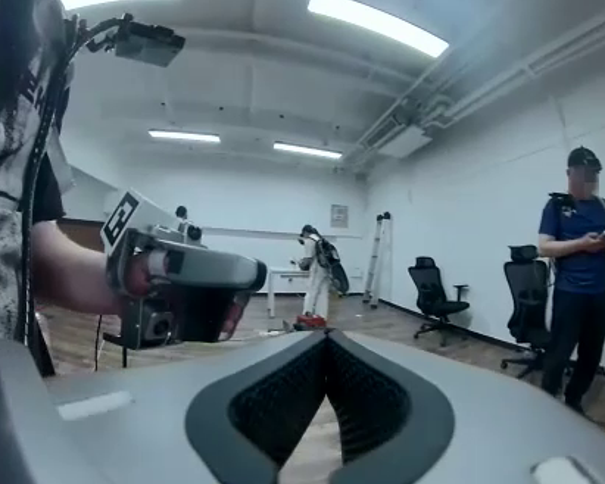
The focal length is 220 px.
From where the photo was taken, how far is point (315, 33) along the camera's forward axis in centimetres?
191.7

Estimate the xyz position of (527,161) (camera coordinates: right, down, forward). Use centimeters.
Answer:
(232.1, -81.2, 154.7)

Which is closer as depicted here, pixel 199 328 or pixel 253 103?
pixel 199 328

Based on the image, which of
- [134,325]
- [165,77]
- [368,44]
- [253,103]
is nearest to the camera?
[134,325]

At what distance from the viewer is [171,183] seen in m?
4.312

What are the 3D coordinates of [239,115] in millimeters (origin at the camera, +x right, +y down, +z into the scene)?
(-1141, -2173, 3491)

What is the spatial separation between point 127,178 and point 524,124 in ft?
21.799

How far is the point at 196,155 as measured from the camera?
174.24 inches

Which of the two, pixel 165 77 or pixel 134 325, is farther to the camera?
pixel 165 77

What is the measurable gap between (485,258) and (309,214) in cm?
359.2

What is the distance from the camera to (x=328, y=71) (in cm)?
227.4

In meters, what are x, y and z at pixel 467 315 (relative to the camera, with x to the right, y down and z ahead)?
(2.080, 0.988, 2.357)

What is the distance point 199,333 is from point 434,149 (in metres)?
3.829

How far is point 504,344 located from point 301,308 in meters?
3.078

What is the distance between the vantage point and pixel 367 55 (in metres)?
2.122

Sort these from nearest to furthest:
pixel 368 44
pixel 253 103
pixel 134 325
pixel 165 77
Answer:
1. pixel 134 325
2. pixel 368 44
3. pixel 165 77
4. pixel 253 103

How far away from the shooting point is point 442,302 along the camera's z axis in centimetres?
256.2

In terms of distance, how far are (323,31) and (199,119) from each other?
101.32 inches

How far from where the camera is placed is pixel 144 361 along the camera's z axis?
165.2 centimetres

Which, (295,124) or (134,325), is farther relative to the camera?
(295,124)

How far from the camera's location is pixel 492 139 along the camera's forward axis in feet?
6.413

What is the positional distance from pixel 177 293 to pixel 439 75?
346.5cm

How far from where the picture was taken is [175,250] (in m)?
0.177
